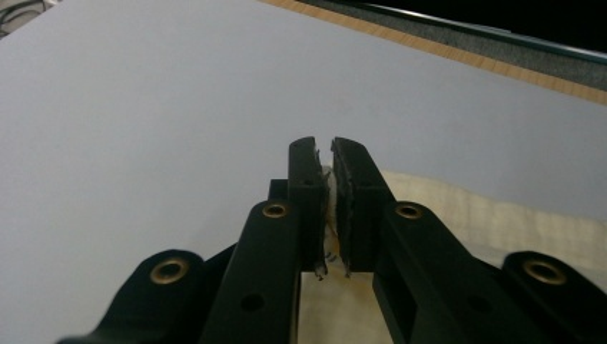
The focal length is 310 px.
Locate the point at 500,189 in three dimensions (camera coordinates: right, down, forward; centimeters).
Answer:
(9.7, 0.9, 15.3)

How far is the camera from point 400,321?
68mm

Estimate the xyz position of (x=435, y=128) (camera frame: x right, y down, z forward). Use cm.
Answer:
(7.4, -2.5, 17.4)

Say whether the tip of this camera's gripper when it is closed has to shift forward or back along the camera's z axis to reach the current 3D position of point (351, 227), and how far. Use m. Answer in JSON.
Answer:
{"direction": "back", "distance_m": 0.027}

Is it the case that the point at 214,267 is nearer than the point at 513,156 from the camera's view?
Yes

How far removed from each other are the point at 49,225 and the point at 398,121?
19.3 centimetres

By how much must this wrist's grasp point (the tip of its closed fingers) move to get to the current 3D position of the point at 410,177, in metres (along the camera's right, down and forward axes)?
(0.044, 0.000, 0.046)

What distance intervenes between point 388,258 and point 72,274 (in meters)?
0.147

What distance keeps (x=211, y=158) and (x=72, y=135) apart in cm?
9.1

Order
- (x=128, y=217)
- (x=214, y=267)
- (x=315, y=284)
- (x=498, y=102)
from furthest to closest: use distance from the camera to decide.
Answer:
1. (x=498, y=102)
2. (x=128, y=217)
3. (x=315, y=284)
4. (x=214, y=267)

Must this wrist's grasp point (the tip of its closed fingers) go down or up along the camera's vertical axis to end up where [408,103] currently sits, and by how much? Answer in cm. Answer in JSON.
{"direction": "up", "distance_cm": 4.2}

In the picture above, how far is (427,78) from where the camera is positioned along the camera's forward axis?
0.194 metres

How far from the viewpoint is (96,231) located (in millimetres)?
154

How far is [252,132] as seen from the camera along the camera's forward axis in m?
0.179

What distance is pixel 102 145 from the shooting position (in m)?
0.180

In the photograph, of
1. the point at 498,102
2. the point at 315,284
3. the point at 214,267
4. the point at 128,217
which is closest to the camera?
the point at 214,267

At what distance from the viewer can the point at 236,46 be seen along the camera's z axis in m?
0.219

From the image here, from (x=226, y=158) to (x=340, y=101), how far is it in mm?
75

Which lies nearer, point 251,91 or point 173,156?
point 173,156

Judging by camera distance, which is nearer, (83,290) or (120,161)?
(83,290)

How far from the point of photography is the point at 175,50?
22.0 cm

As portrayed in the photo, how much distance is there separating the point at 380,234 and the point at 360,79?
0.140 m

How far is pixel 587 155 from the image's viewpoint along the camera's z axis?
0.159 metres

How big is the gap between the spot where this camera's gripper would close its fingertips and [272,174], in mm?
59

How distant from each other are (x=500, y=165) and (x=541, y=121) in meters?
0.042

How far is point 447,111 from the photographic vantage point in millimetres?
180

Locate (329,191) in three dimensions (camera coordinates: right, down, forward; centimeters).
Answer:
(0.9, 0.6, 10.2)
